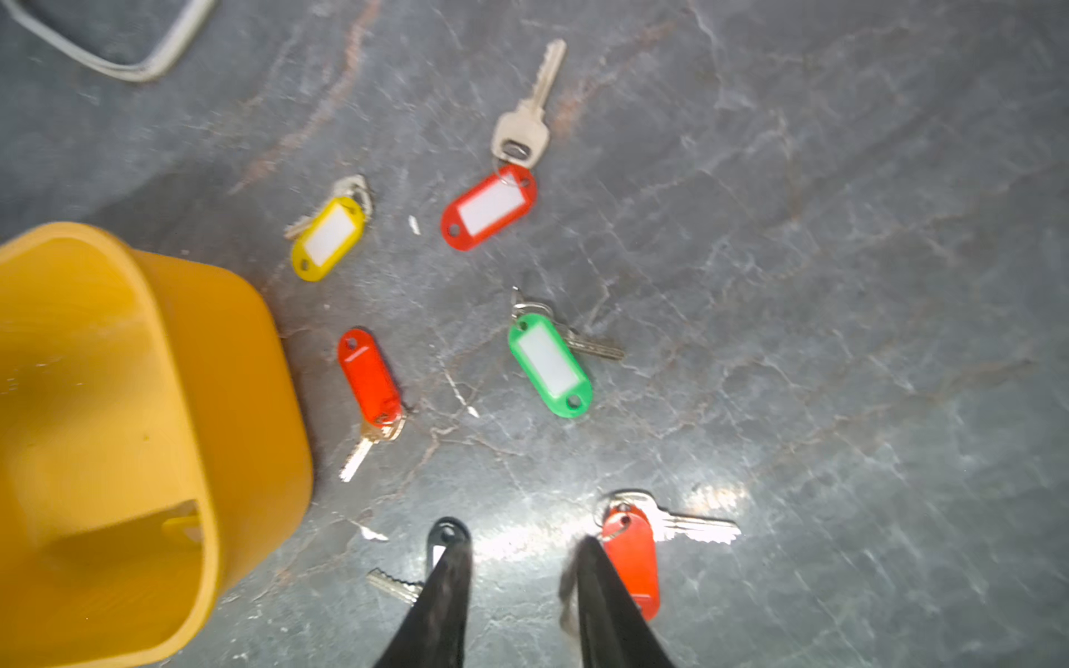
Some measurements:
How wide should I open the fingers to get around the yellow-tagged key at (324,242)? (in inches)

approximately 0.9 inches

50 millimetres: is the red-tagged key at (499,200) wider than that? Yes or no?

no

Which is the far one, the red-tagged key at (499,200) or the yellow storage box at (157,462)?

the yellow storage box

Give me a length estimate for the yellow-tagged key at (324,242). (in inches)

approximately 1.9 inches

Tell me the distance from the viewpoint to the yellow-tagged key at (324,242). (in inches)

approximately 7.5 inches

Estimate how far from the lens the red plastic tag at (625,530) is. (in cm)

approximately 16.5 centimetres

